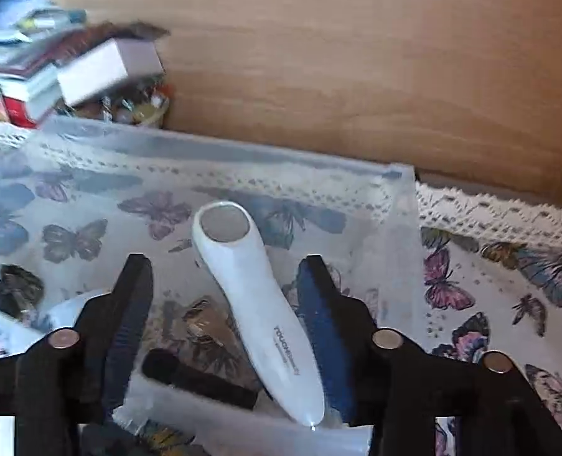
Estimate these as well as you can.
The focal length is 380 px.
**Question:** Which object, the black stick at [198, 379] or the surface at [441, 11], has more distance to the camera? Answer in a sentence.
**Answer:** When the black stick at [198, 379] and the surface at [441, 11] are compared by camera distance, the farther is the surface at [441, 11].

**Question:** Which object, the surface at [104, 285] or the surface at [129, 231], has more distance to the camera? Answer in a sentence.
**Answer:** When the surface at [104, 285] and the surface at [129, 231] are compared by camera distance, the farther is the surface at [129, 231].

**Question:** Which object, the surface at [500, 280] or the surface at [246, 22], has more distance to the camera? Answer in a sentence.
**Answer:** When the surface at [500, 280] and the surface at [246, 22] are compared by camera distance, the farther is the surface at [246, 22].

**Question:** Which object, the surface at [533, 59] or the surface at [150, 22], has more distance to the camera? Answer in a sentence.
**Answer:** When the surface at [533, 59] and the surface at [150, 22] are compared by camera distance, the farther is the surface at [150, 22].

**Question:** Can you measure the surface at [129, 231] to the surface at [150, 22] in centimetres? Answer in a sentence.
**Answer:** Taking depth into account, the surface at [129, 231] and the surface at [150, 22] are 19.8 cm apart.

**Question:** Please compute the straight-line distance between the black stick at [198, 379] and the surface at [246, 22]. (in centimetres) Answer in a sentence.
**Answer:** The segment joining the black stick at [198, 379] and the surface at [246, 22] has a length of 27.7 cm.

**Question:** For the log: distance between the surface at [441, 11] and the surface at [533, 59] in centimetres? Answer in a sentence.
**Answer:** In the real scene, the surface at [441, 11] and the surface at [533, 59] are separated by 9.7 cm, point to point.

